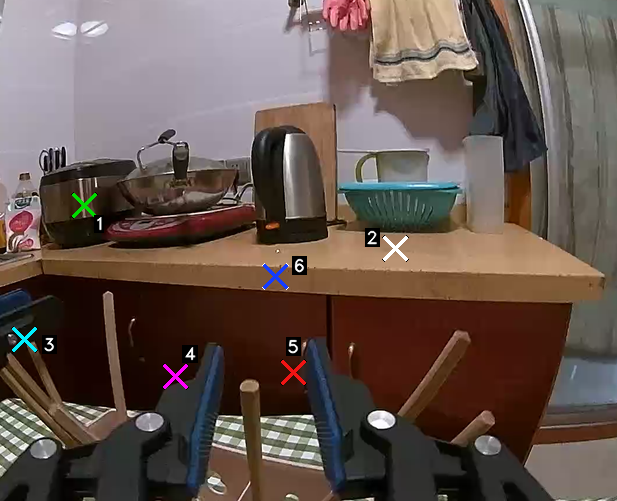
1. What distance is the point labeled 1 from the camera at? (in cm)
82.8
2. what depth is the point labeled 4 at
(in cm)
63.8
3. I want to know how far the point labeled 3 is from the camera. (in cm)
12.7
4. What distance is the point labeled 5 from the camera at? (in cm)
55.6
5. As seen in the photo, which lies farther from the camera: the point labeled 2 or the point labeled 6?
point labeled 2
